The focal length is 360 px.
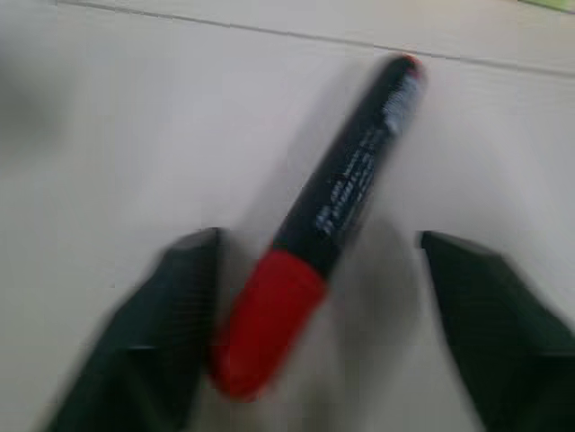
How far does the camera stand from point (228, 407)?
8.8 cm

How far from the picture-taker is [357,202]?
0.318ft

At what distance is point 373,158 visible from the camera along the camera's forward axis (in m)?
0.102

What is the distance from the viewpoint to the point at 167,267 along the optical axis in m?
0.073

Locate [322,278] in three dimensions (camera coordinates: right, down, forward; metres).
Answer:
(0.010, 0.016, 0.089)

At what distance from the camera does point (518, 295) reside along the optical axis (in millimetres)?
66

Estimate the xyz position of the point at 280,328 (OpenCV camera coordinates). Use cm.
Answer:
(-0.1, 2.6, 8.3)

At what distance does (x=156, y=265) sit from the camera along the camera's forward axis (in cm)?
7.5

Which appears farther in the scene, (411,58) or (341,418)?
(411,58)

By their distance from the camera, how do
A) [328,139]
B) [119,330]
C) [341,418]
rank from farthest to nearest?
[328,139] > [341,418] > [119,330]

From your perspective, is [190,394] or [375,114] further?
[375,114]

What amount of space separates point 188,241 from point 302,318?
33mm

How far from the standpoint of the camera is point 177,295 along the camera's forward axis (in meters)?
0.069

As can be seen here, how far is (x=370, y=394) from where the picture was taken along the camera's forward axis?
0.089 meters

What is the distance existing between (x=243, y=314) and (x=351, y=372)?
0.032 meters

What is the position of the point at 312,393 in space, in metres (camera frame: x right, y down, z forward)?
(0.007, 0.045, 0.089)

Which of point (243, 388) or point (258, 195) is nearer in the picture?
point (243, 388)

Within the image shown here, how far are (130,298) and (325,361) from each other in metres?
0.052

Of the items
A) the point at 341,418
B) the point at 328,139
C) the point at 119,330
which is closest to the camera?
the point at 119,330

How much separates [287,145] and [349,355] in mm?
67

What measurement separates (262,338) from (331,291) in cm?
2.7

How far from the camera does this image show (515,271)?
7.0 centimetres
